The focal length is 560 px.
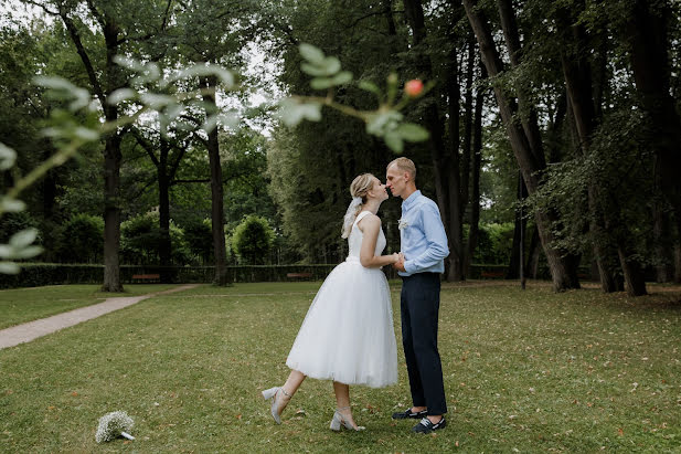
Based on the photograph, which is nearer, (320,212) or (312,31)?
(312,31)

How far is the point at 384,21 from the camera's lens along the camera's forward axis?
25078mm

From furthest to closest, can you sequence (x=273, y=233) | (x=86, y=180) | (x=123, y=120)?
(x=273, y=233) > (x=86, y=180) > (x=123, y=120)

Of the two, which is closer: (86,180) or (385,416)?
(385,416)

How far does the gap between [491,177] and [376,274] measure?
37.3 metres

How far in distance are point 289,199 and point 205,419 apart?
2937 centimetres

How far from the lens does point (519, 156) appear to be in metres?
15.7

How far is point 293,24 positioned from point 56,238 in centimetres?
1710

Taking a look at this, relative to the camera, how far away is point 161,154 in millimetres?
30531

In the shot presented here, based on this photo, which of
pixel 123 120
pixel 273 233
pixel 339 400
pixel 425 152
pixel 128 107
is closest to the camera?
pixel 123 120

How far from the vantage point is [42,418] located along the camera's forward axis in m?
5.29

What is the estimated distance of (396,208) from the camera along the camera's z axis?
23859 millimetres

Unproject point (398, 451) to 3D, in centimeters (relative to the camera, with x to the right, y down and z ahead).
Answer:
(45, 173, 429)

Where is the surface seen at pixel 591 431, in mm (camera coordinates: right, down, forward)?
(2119, 1727, 4699)

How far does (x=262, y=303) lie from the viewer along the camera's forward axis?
16594mm

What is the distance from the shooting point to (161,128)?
1048 millimetres

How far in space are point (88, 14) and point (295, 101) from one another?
22076 mm

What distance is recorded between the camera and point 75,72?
70.9 feet

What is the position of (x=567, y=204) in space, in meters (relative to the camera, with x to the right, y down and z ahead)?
(5.38, -0.52, 13.15)

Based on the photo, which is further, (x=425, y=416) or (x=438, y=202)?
(x=438, y=202)

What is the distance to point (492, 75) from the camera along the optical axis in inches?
604

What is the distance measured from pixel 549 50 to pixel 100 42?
1729 cm

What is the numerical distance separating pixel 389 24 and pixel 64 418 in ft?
69.6
